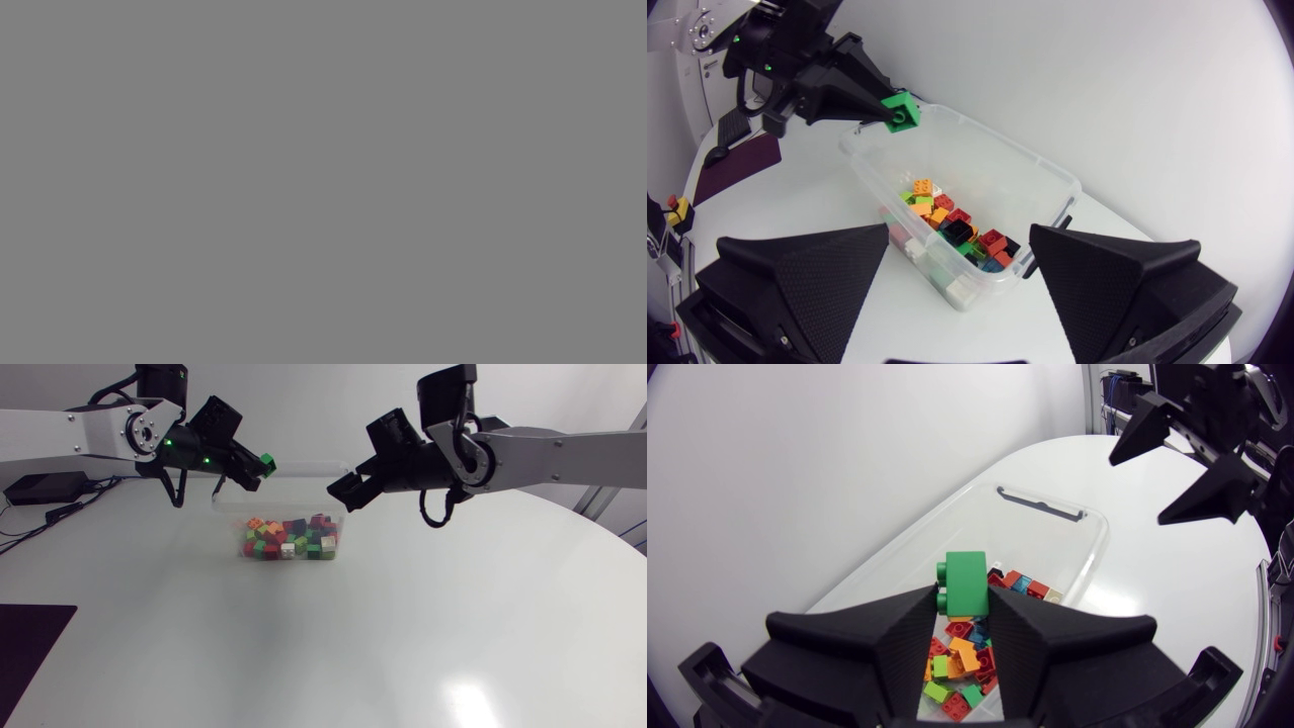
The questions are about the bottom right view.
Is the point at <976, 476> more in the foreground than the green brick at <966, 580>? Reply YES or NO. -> NO
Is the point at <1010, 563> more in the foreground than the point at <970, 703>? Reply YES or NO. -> NO
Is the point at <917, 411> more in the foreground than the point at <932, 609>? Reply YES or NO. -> NO
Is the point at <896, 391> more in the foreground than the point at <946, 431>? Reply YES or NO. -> YES
